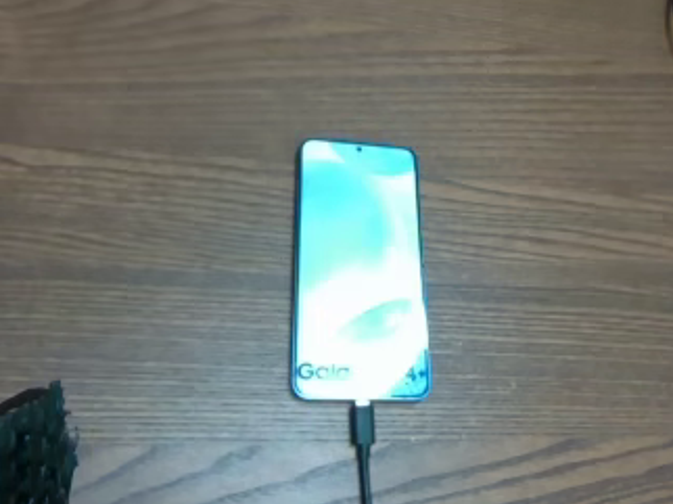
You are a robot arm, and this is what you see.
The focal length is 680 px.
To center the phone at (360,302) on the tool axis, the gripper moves 0.020 m left and 0.153 m down.
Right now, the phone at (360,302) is 0.290 m from the gripper tips.
